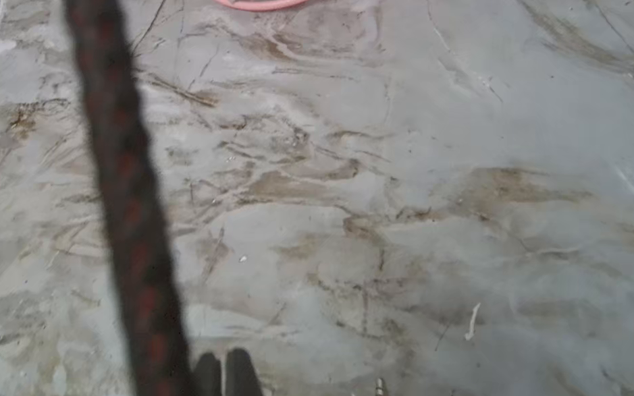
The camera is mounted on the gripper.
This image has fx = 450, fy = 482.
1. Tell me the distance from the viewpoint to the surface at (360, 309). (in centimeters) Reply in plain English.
The distance between the lens and the surface at (360, 309) is 24.0 centimeters.
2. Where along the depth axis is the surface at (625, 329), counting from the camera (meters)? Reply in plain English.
The depth of the surface at (625, 329) is 0.246 meters.
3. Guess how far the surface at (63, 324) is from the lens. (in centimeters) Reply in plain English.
The distance between the lens and the surface at (63, 324) is 22.6 centimeters.
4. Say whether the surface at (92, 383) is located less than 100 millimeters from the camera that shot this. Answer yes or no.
No
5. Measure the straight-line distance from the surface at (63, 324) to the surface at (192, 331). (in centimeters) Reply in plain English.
As the crow flies, the surface at (63, 324) to the surface at (192, 331) is 6.8 centimeters.
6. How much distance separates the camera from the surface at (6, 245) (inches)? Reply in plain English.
The range from the camera to the surface at (6, 245) is 9.5 inches.
